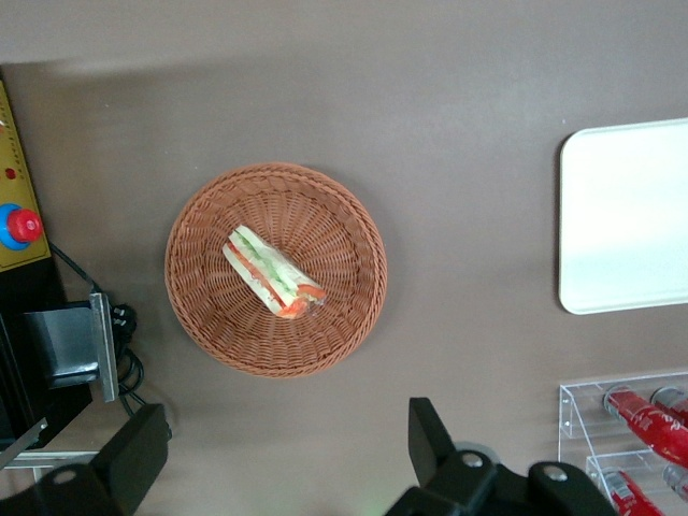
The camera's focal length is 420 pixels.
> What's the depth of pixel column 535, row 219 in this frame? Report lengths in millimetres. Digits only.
598
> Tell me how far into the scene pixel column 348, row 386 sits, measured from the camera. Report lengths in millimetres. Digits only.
647
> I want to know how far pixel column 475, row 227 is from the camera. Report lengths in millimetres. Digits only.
599
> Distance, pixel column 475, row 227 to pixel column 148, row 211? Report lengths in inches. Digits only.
18.3
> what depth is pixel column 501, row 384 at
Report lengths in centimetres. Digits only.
65.1
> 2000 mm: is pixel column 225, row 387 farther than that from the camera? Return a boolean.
false
